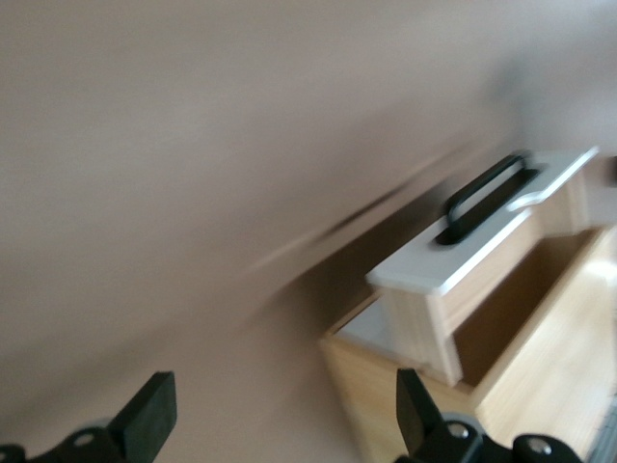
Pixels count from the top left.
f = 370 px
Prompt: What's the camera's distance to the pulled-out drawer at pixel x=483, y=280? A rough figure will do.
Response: 0.43 metres

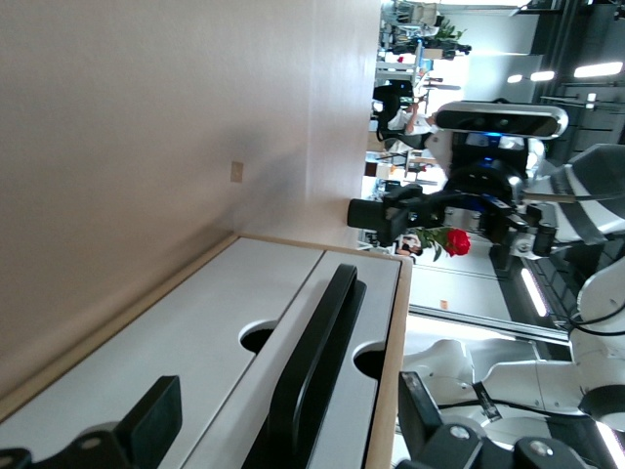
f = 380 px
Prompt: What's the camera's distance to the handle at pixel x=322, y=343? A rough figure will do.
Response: 0.22 metres

